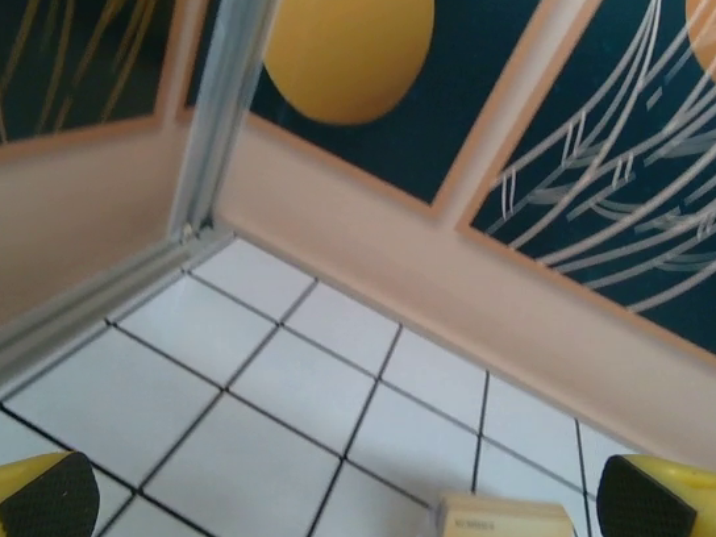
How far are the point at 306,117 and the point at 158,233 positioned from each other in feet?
0.629

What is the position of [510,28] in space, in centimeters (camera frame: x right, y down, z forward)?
(12.9, -20.4, 45.3)

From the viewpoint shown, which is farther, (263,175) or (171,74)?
(263,175)

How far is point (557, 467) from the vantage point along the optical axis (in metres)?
0.450

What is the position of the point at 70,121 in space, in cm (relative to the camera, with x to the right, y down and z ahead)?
(-20.4, -10.4, 36.4)

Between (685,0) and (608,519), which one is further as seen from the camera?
(685,0)

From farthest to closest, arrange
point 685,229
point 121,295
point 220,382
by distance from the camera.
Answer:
point 685,229 > point 121,295 > point 220,382

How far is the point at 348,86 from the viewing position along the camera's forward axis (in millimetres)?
509

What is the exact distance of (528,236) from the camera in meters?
0.511

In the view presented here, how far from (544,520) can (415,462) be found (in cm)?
11.6

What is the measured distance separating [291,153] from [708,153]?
1.241 ft

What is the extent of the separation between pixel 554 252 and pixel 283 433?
313 mm

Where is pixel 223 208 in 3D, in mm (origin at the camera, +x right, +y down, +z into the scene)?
(-155, -69, 595)

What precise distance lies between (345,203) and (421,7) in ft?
0.641

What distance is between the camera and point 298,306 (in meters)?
0.495

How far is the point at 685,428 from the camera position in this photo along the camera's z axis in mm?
533

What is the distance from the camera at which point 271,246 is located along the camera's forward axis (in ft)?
1.881

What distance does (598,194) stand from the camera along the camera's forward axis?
0.480 metres

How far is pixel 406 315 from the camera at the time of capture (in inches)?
22.13

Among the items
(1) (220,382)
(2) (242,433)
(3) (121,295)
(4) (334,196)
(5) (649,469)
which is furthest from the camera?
(4) (334,196)

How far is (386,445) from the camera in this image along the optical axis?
393 millimetres

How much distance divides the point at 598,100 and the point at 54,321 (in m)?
0.468

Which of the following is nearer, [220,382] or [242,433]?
[242,433]
